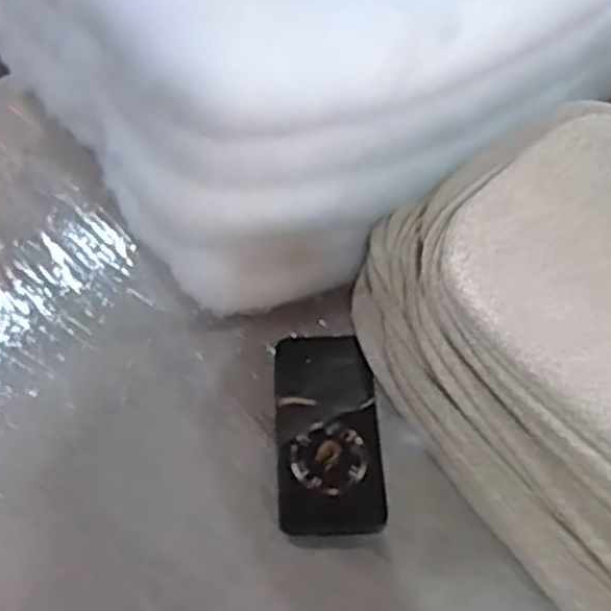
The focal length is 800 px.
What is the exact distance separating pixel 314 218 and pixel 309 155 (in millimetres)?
78

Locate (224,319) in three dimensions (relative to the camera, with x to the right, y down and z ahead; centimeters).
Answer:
(-6.9, 1.2, 69.1)

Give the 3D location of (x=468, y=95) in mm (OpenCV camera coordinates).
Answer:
(123, -158, 598)

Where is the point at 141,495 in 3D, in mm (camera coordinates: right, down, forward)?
(-124, 143, 618)

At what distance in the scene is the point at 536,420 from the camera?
0.475 m

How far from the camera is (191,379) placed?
0.665 m

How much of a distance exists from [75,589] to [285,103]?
1.203 ft

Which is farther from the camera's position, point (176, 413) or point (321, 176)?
point (176, 413)

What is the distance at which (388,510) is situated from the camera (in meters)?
0.613

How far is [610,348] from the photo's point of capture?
50.3cm

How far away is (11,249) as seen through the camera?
759mm

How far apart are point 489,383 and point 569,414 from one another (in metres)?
0.055

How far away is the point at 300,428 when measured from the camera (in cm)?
64.2

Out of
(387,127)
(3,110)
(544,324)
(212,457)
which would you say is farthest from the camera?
(3,110)

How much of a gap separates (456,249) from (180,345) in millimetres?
267

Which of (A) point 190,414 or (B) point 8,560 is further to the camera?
(A) point 190,414

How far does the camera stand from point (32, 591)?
0.578 meters

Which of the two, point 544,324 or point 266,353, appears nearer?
point 544,324

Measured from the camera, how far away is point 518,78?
0.622 m

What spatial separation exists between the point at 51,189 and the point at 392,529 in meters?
0.457

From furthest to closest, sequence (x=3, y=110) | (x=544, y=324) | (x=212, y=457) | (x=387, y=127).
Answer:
1. (x=3, y=110)
2. (x=212, y=457)
3. (x=387, y=127)
4. (x=544, y=324)

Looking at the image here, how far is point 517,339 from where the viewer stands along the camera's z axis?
19.15 inches
